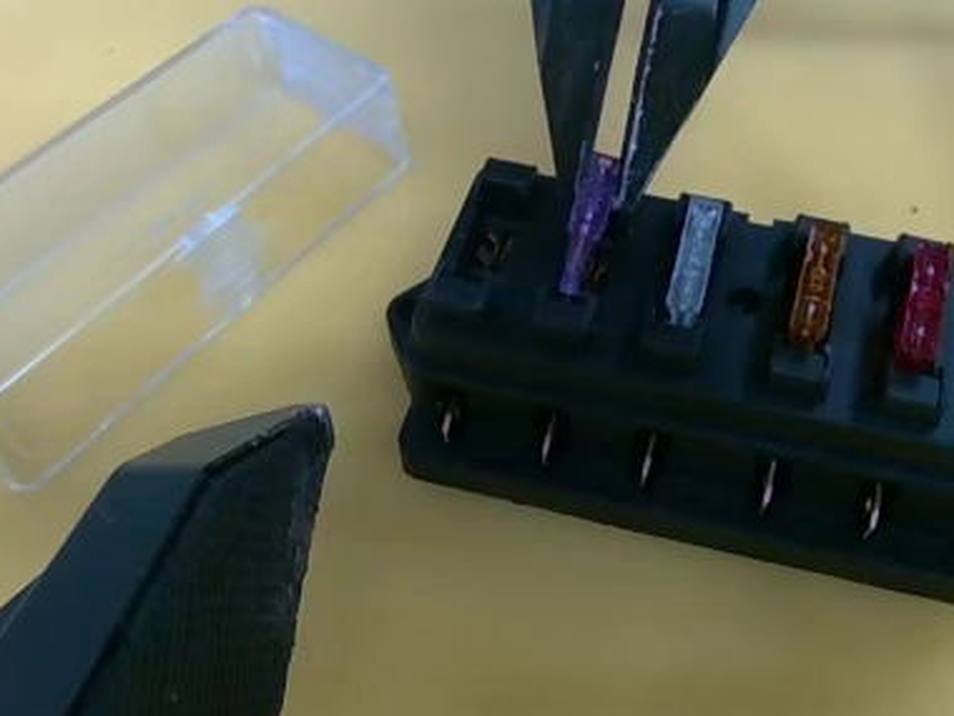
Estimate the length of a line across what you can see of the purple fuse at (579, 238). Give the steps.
Real size ≈ 2.1 cm
Edge pixels: (562, 292), (607, 156)
Apparent size = √((607 − 562)² + (292 − 156)²) = 143 px
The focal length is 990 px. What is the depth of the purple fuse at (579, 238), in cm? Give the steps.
Distance = focal length × real size ÷ apparent size = 990 × 2.1 ÷ 143 = 14.5 cm
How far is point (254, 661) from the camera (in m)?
0.080
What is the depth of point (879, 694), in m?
0.133
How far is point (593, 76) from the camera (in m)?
0.136
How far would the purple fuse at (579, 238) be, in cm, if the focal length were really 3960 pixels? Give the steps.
Distance = focal length × real size ÷ apparent size = 3960 × 2.1 ÷ 143 = 58.2 cm
